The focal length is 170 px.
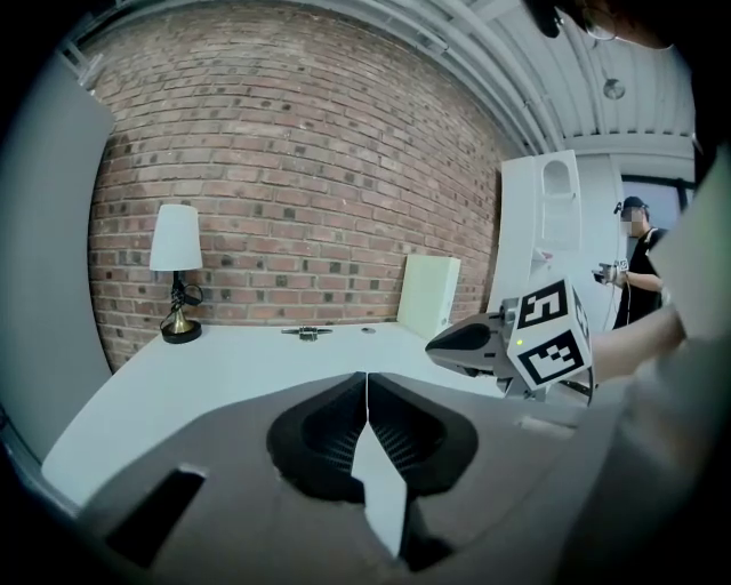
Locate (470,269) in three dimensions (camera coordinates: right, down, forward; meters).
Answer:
(0.681, -0.141, 1.026)

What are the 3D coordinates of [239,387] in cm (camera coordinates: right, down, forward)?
(-26.3, 20.3, 28.2)

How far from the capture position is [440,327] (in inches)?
23.80

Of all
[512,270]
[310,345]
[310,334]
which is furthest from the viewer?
[512,270]

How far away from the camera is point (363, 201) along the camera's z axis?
2.086ft

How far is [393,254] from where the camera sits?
746 millimetres

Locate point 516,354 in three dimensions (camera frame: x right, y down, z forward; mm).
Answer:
(129, 55, 114)

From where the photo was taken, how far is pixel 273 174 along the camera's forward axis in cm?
47.7

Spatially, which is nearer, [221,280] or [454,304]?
[221,280]

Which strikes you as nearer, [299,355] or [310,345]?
[299,355]

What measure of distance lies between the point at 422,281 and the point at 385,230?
264 mm

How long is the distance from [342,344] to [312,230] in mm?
408

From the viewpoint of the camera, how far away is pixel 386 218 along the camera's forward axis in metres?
0.69

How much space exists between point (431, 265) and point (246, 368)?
26.67 inches

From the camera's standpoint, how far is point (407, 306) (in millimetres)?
755

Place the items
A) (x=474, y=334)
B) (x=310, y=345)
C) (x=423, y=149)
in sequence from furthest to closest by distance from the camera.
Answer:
1. (x=423, y=149)
2. (x=310, y=345)
3. (x=474, y=334)

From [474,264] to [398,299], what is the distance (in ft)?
2.16

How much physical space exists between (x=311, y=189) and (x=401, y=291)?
0.58 metres

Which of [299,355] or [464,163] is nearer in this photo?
[299,355]

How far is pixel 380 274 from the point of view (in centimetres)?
74.0

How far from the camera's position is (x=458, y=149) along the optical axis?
795 mm

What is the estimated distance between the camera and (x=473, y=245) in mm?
997

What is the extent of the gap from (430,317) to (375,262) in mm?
313
